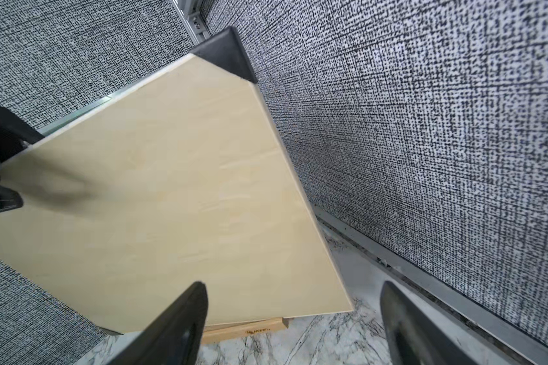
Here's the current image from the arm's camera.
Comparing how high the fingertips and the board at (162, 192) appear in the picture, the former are lower.
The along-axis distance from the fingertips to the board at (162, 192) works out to 8.3 centimetres.
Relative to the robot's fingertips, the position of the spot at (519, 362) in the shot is lower.
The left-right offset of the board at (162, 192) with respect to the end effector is 10.5 centimetres to the left.
